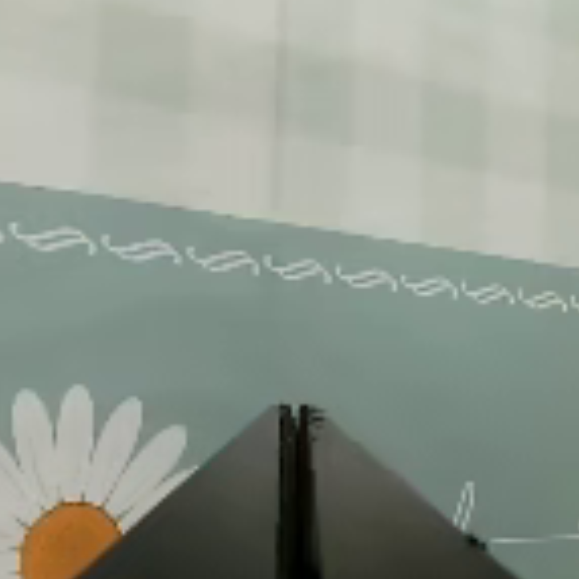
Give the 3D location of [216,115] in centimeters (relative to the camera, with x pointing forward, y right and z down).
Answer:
(39.8, -3.0, -7.1)

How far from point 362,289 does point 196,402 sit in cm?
9.3

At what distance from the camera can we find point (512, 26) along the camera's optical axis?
0.487m

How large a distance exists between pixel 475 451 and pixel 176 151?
192 mm

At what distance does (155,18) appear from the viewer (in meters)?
0.389

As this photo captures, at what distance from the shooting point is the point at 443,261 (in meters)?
0.448

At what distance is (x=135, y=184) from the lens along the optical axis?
377 mm

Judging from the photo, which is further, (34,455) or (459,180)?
(459,180)

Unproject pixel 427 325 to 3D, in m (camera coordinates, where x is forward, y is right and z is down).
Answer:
(0.439, 0.062, 0.017)

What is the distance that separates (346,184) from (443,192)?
54 millimetres

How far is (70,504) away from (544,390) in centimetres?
23.7

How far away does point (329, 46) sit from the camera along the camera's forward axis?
43.0 cm

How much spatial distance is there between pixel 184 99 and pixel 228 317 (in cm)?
9.0

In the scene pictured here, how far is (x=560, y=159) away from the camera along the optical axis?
0.493 meters

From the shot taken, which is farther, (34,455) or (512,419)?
(512,419)

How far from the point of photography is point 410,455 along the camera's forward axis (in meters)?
0.426

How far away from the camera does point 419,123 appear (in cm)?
45.0

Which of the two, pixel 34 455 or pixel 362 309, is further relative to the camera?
pixel 362 309

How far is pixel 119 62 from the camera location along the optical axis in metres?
0.379

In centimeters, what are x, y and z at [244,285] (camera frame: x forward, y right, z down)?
(39.5, -1.8, -0.2)
